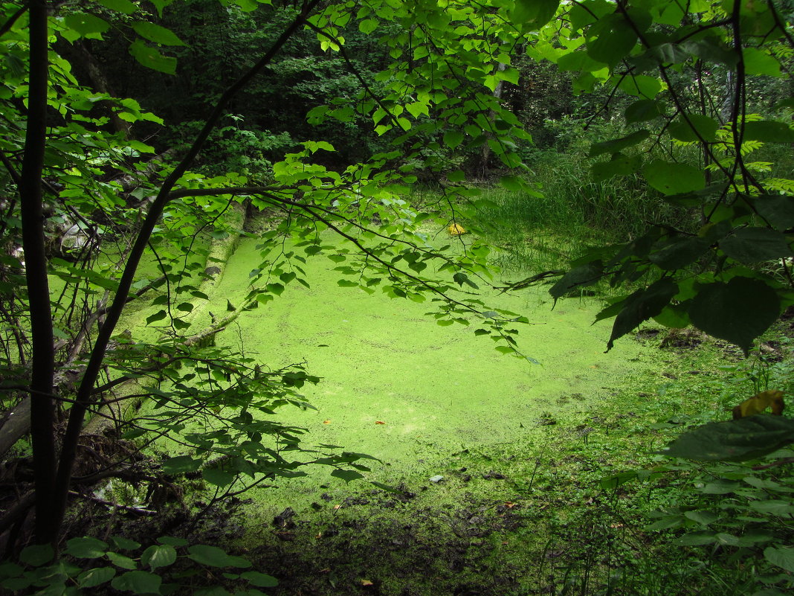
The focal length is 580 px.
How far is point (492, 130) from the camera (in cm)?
97.9
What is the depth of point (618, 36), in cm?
60.4
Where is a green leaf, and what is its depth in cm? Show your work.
Pixel: (734, 310)
Opposite edges: (688, 311), (779, 308)
Apparent span = √((779 − 688)² + (311 − 308)²) = 91 px
Actual span ≈ 8.6 cm
Depth = focal length × actual span / apparent span = 580 × 8.6 / 91 = 54.8 cm
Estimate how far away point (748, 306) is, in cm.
55.0
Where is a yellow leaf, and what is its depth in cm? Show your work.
Pixel: (760, 404)
Opposite edges: (734, 411), (782, 398)
Apparent span = √((782 − 734)² + (411 − 398)²) = 50 px
Actual span ≈ 7.6 cm
Depth = focal length × actual span / apparent span = 580 × 7.6 / 50 = 88.2 cm
